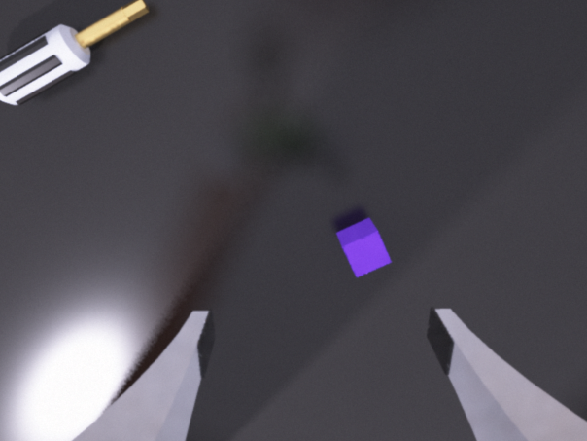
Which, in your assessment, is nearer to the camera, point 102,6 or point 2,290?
point 102,6

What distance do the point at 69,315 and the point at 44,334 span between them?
0.073ft

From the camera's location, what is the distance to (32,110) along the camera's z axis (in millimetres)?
212

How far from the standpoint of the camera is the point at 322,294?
26.3 cm

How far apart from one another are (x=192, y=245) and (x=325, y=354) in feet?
0.387

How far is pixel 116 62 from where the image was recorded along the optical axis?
0.678 feet

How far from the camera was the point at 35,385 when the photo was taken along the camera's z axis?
0.275m

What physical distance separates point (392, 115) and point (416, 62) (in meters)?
0.029

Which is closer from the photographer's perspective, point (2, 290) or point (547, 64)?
point (547, 64)

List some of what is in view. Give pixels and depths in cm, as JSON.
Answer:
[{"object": "screwdriver", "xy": [53, 56], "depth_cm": 18.6}, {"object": "cube", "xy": [363, 247], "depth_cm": 22.8}]

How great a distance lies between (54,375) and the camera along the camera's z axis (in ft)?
0.896

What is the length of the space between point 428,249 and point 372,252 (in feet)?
0.156

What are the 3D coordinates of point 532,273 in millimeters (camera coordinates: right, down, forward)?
(157, 34, 266)

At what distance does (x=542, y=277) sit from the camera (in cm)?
26.8

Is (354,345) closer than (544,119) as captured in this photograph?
No

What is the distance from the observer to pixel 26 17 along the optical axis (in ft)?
0.647

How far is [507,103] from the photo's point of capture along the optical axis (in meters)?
0.225

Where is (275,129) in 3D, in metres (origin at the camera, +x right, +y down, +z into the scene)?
(-0.010, -0.049, 0.223)
